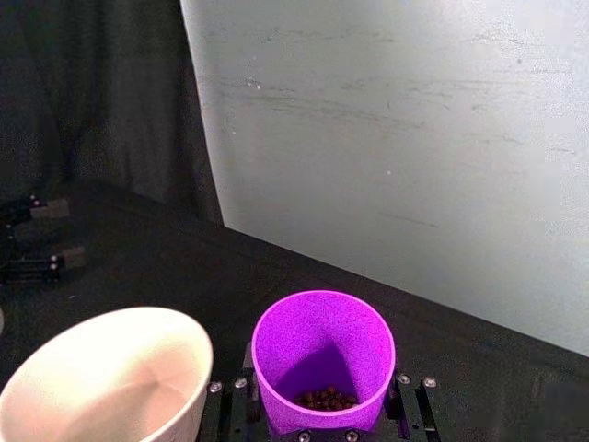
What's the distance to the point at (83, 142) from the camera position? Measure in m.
around 0.830 m
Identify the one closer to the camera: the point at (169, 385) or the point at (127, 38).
the point at (169, 385)
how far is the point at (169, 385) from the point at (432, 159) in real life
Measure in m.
around 0.561 m
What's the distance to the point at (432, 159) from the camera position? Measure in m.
around 0.659 m
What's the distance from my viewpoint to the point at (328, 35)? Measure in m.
around 0.680 m
